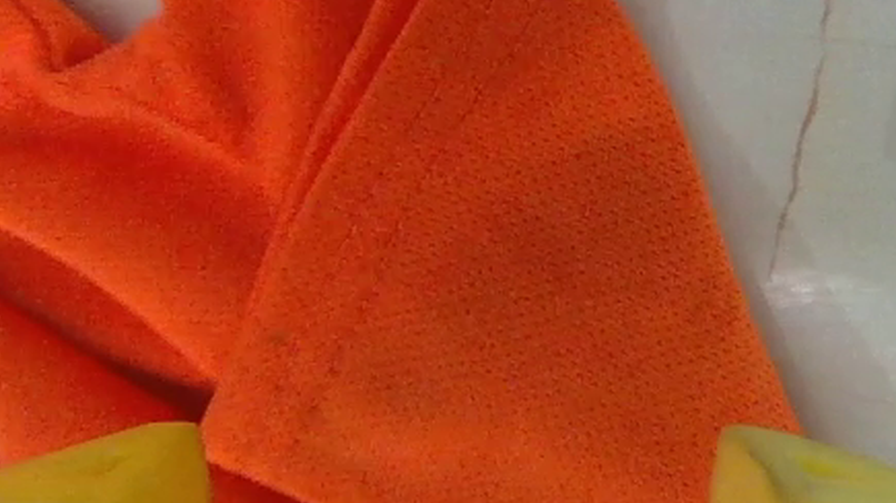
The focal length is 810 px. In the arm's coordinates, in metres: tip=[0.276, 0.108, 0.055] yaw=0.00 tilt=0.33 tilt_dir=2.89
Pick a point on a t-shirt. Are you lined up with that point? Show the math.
T-shirt: at (412, 196)
Going straight down, the gripper lands at: (517, 345)
Offset right in the picture ≈ -0.016 m
Offset up in the picture ≈ 0.021 m
Picture right, in the arm's axes = (cos(yaw), sin(yaw)) = (cos(0.00), sin(0.00)) = (1.000, 0.000)
Picture up, in the arm's axes = (-sin(yaw), cos(yaw)) = (0.000, 1.000)
Move = offset right × picture right + offset up × picture up = -0.016 × (1.000, 0.000) + 0.021 × (0.000, 1.000) = (-0.016, 0.021) m
New position = tip + move = (0.276, 0.108) + (-0.016, 0.021) = (0.260, 0.129) m
Length of the move = √((-0.016)² + 0.021²) = 0.026 m
Lined up (within 0.02 m)? 0.026 ≥ 0.02, so no
